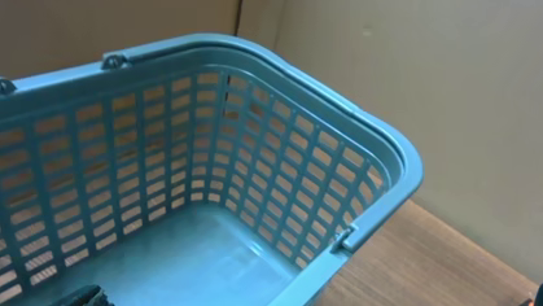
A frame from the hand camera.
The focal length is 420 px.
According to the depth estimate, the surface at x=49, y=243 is 468 millimetres from the camera.
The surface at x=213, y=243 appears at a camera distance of 584 millimetres.
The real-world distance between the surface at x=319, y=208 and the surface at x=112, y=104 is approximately 256 millimetres.
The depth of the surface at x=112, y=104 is 441 millimetres.
